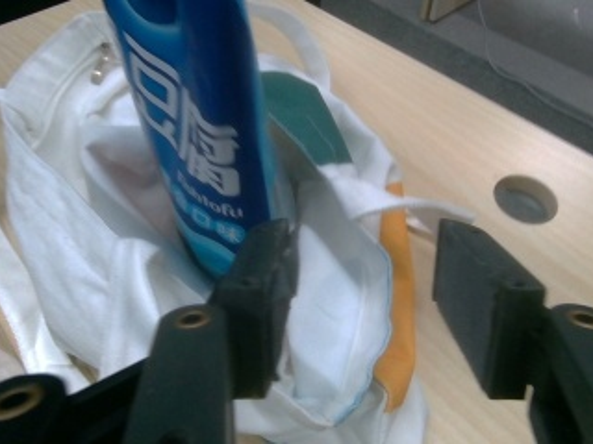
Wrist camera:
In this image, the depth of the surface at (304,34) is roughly 34 centimeters.
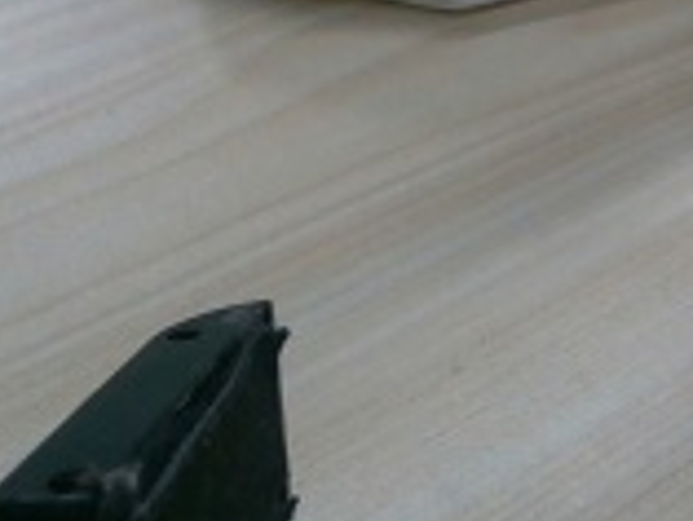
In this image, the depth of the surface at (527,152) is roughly 19 centimeters.
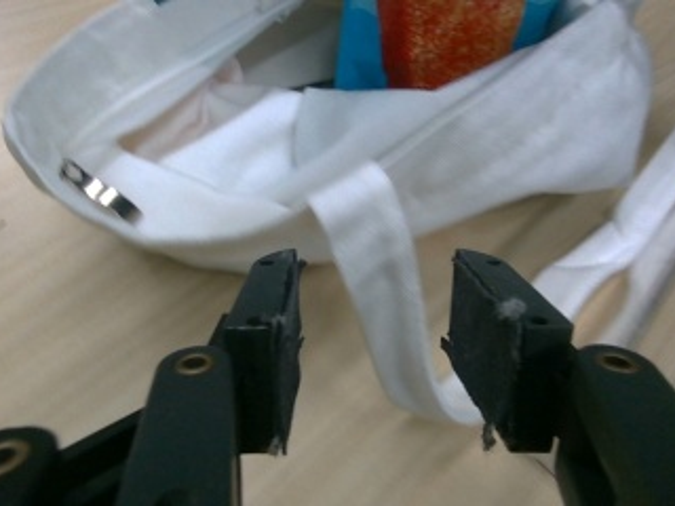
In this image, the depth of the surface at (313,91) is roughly 22 centimeters.
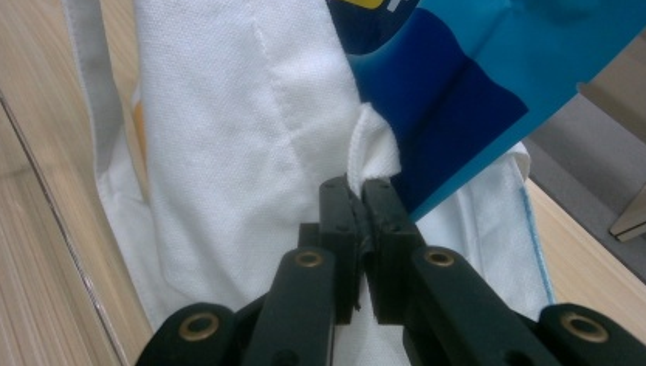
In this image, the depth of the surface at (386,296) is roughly 8 centimeters.
